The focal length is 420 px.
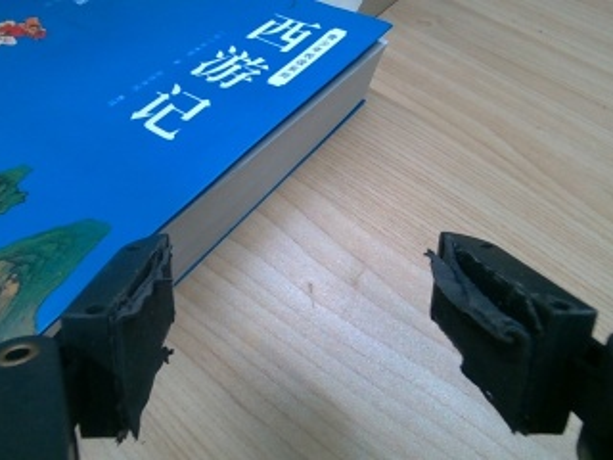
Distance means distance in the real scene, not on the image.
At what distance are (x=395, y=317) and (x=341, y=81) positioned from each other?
94mm

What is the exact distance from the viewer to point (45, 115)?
0.14 metres

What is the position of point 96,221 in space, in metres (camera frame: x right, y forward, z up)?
(-0.062, 0.119, 0.003)

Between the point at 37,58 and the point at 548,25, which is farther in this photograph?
the point at 548,25

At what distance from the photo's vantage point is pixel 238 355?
139mm

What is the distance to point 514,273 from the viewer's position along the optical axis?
80 millimetres

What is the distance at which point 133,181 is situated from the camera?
128 millimetres

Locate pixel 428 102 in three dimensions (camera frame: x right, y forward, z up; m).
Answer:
(0.063, 0.225, 0.067)

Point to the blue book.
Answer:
(54, 115)

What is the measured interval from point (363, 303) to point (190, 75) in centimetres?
11.0

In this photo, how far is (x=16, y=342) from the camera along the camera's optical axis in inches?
2.39

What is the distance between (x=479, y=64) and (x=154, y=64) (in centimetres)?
18.7

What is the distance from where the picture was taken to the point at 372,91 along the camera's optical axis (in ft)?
0.74

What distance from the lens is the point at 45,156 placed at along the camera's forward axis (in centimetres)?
13.1

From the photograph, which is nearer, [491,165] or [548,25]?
[491,165]

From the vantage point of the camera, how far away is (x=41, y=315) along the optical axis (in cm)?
10.1

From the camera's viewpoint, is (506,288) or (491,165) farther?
(491,165)
